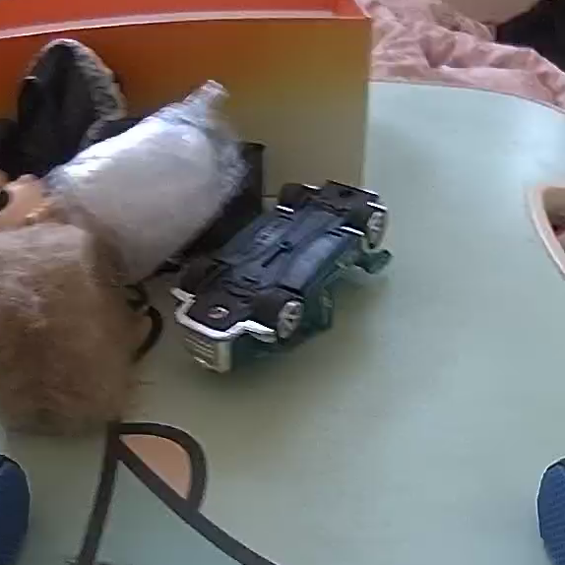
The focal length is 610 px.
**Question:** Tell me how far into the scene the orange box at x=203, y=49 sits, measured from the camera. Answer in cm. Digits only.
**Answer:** 18.9

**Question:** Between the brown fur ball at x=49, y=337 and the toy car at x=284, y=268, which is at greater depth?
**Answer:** toy car

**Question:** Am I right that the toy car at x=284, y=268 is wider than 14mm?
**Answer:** Yes.

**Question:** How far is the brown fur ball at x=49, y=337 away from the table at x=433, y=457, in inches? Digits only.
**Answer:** 3.4

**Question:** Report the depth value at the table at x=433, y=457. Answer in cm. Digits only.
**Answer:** 12.8

